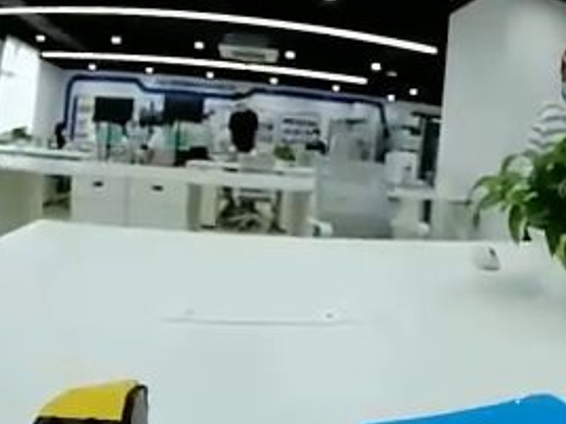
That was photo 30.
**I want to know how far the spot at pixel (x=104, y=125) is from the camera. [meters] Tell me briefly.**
Its depth is about 5.00 m.

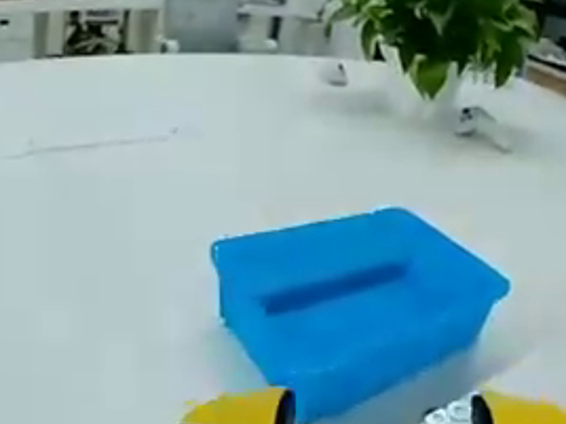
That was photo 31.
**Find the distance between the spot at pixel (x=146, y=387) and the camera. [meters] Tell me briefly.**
I'd say 0.24 m.

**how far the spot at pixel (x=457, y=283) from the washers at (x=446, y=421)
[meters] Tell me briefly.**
Around 0.11 m.

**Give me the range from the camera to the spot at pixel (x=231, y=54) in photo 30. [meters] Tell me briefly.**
The camera is 4.98 m from the spot at pixel (x=231, y=54) in photo 30.

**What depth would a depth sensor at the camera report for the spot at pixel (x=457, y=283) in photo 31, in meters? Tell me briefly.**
I'd say 0.31 m.

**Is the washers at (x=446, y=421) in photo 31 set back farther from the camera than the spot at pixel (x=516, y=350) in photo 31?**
no

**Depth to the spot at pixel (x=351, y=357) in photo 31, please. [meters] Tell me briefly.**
I'd estimate 0.21 m.

